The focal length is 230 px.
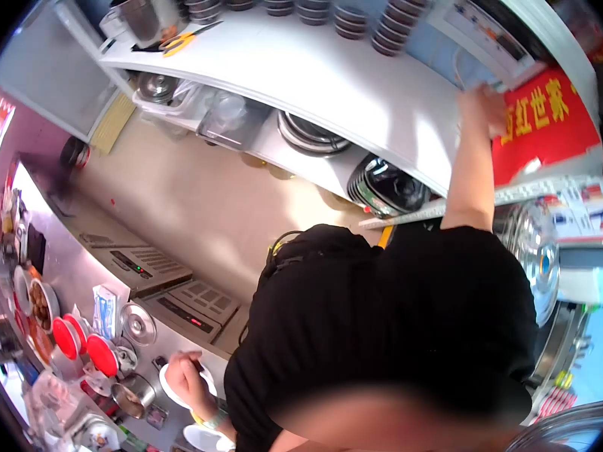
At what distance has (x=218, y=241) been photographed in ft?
4.804

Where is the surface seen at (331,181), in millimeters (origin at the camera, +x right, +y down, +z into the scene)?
(134, -198, 1003)

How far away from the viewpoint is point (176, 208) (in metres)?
1.439

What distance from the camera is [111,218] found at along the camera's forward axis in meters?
1.280

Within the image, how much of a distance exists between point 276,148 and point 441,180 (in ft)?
2.201

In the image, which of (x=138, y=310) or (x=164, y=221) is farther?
(x=164, y=221)

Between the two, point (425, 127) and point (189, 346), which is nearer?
point (425, 127)

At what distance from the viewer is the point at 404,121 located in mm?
507

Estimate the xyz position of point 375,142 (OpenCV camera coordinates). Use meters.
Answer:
(0.173, -0.197, 0.500)

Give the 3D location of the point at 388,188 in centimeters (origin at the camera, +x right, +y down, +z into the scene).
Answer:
(26.5, -11.6, 66.5)

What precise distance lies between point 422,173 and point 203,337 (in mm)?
822

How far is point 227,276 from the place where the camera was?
4.357 feet

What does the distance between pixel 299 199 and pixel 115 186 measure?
140.5 centimetres

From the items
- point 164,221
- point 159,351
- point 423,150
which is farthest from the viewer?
point 164,221

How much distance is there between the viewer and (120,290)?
57.2cm

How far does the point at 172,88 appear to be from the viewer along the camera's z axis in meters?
0.845

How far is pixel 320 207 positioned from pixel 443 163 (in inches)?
36.24

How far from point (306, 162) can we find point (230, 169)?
0.775 meters

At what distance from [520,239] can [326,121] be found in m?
0.620

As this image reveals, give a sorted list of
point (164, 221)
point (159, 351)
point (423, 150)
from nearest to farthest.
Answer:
1. point (423, 150)
2. point (159, 351)
3. point (164, 221)

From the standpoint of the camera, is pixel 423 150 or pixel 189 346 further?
pixel 189 346

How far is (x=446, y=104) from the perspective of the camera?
514mm

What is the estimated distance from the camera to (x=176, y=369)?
0.256 meters
